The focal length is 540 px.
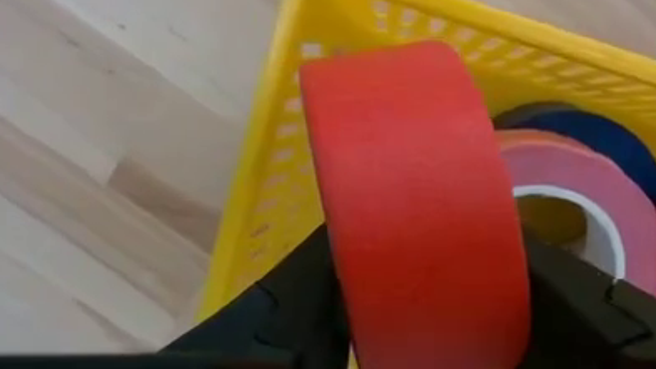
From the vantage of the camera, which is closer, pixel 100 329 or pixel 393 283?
pixel 393 283

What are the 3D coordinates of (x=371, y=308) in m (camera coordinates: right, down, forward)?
(0.006, 0.016, 0.070)

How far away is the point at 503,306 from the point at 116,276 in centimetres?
17.1

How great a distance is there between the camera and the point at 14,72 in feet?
0.626

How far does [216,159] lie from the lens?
190 millimetres

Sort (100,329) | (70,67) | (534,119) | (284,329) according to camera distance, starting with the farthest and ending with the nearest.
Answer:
(100,329), (70,67), (534,119), (284,329)

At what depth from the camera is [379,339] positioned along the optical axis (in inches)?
2.81

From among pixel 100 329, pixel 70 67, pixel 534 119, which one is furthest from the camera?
pixel 100 329

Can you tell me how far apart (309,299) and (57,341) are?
0.182 meters

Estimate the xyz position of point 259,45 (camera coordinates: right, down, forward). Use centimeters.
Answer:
(-2.2, -4.5, 17.7)

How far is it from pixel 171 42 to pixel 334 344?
13.3 centimetres

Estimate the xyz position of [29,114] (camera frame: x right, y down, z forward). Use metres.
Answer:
(-0.102, -0.024, 0.194)

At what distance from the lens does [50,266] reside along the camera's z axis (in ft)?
0.685

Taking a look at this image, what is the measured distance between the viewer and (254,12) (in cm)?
17.5

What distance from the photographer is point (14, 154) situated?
199 millimetres

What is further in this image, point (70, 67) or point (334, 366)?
point (70, 67)

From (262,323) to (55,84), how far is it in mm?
158

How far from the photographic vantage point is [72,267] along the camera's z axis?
20.8cm

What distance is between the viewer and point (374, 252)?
0.069 metres

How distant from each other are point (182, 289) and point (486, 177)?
0.162m

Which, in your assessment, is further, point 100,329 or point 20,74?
point 100,329

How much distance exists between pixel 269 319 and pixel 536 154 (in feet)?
0.250

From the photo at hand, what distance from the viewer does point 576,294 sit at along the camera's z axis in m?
0.069
